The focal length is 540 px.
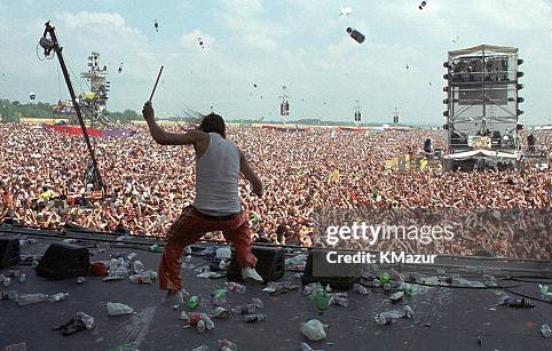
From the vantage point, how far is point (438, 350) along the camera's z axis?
2.96m

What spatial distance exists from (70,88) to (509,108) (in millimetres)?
17063

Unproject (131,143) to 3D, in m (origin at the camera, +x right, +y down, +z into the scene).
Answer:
(-9.08, -2.01, 33.44)

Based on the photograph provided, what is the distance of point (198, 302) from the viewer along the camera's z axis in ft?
12.5

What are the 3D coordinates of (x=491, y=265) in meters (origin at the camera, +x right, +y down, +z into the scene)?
(1.92, 0.81, 4.94)

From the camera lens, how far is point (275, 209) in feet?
39.5

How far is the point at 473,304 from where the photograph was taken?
3.84m

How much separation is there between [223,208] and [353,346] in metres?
1.16

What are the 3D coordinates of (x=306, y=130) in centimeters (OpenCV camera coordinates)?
(429, -637, 7729)

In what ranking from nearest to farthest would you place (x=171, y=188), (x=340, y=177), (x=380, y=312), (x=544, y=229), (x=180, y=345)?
(x=180, y=345)
(x=380, y=312)
(x=544, y=229)
(x=171, y=188)
(x=340, y=177)

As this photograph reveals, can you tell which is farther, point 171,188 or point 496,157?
point 496,157

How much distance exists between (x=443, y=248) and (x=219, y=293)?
5.55 m

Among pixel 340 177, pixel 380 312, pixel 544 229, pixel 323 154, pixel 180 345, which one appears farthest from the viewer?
pixel 323 154

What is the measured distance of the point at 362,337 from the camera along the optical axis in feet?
10.3

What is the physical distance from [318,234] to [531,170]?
14.0 m

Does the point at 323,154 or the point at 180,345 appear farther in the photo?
the point at 323,154

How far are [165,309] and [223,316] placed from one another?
442 mm

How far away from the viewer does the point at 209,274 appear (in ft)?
15.1

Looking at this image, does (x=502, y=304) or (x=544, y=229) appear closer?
(x=502, y=304)

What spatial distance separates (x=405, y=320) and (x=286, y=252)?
7.09 ft

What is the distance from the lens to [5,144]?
27.1 m

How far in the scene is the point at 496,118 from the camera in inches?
857

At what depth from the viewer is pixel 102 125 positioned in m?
34.3
